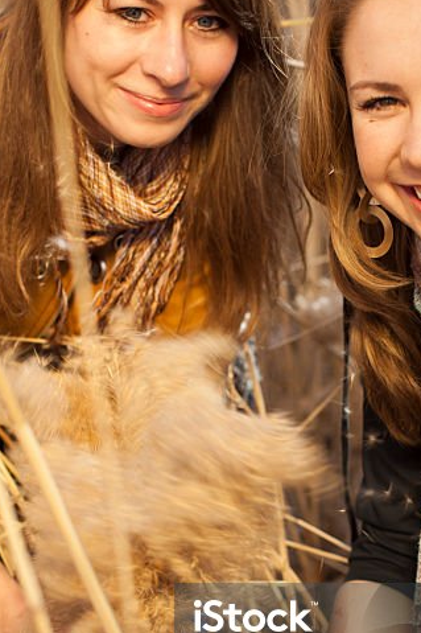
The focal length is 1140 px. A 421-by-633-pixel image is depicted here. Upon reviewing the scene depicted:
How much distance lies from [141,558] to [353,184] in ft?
1.59

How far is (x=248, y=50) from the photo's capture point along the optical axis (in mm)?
1122

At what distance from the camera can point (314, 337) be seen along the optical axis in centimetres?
169

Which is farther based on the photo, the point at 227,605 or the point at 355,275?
the point at 355,275

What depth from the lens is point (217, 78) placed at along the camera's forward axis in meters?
1.08

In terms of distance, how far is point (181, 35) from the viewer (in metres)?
1.03

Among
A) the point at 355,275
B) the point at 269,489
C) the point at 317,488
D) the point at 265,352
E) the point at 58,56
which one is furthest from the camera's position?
the point at 265,352

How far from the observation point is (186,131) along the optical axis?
1.16m

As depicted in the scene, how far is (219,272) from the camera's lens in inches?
45.8

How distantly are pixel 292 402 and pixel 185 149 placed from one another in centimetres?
54

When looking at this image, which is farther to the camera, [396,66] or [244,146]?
[244,146]

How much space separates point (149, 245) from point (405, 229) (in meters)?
0.26

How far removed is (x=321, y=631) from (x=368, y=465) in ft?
0.61

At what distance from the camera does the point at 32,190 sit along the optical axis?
106 cm

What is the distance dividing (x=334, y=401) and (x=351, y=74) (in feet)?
2.53

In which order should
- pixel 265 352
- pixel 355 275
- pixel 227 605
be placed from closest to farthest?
pixel 227 605
pixel 355 275
pixel 265 352

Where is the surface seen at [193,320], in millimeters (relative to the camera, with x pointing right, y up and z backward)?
(-17, -5, -1161)

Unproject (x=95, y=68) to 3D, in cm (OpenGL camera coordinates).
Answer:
(-10, 22, -104)

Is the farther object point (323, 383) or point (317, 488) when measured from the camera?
point (323, 383)

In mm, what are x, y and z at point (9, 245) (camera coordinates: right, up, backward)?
(-183, 64, -1061)

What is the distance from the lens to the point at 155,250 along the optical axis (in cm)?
115

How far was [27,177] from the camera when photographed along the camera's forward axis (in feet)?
3.46

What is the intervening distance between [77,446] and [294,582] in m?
0.49
